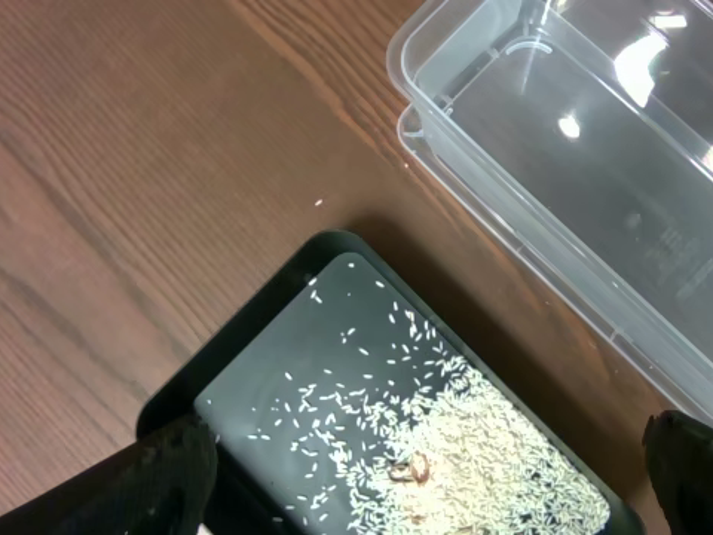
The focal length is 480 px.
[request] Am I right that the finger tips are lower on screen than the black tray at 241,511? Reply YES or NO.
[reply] NO
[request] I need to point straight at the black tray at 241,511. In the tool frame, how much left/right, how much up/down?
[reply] 0.120 meters left, 0.210 meters down
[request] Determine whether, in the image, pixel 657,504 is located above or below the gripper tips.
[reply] below
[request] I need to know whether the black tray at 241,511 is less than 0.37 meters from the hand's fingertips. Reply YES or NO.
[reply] YES
